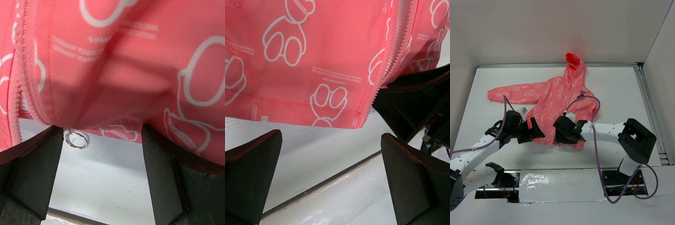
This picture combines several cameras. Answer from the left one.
left or right of the gripper, the zipper teeth at x=24, y=59? Answer in JSON.
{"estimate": "left"}
